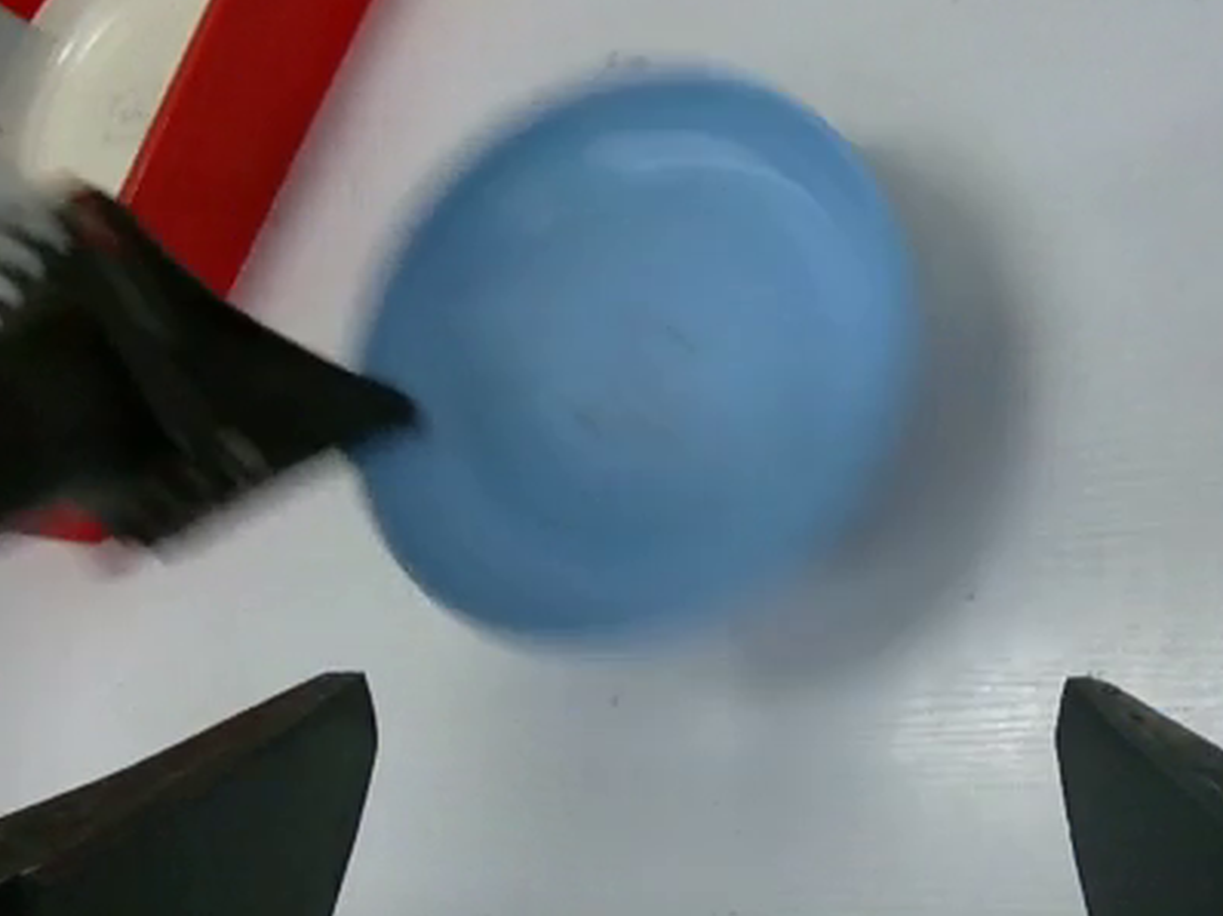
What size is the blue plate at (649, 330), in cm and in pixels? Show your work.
Physical size ~ 18.6 cm
Opposite edges: (639, 78), (639, 628)
Size in pixels = 628 - 78 = 550 px
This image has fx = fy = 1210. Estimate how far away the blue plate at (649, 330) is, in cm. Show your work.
Distance = focal length * physical size / size in pixels = 1210 * 18.6 / 550 = 40.9 cm
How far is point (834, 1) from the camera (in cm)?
45.5
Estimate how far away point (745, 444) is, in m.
0.388
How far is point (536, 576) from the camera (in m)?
0.398
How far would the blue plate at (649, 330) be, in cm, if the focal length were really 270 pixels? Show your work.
Distance = focal length * physical size / size in pixels = 270 * 18.6 / 550 = 9.1 cm
